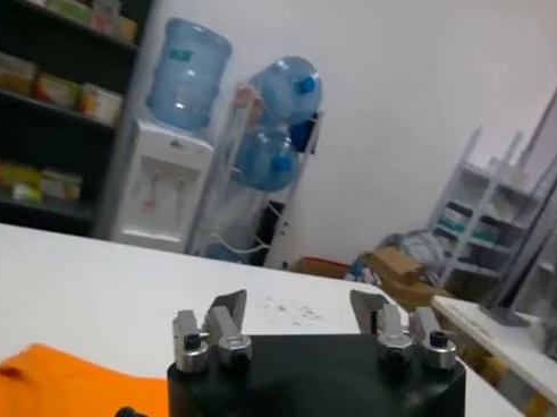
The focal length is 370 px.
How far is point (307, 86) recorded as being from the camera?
1491 millimetres

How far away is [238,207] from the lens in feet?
6.83

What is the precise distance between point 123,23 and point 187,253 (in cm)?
107.2

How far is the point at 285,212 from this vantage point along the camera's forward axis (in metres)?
1.80

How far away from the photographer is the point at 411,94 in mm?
2271

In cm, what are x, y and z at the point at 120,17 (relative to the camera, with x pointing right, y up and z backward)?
(-63.8, 77.2, -151.5)

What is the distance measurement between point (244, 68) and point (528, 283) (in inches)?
91.95

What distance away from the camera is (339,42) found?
198.2cm

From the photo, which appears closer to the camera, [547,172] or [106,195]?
[106,195]

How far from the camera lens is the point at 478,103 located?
2.50 m

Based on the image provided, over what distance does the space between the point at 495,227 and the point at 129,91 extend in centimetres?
256.0

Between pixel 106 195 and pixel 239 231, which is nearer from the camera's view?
pixel 106 195

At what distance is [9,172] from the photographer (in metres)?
1.51

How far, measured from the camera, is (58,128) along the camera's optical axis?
1605 mm

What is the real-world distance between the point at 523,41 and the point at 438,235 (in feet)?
4.68

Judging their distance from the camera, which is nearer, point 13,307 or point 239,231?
point 13,307

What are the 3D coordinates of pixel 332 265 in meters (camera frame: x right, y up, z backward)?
(0.356, -0.373, -2.423)
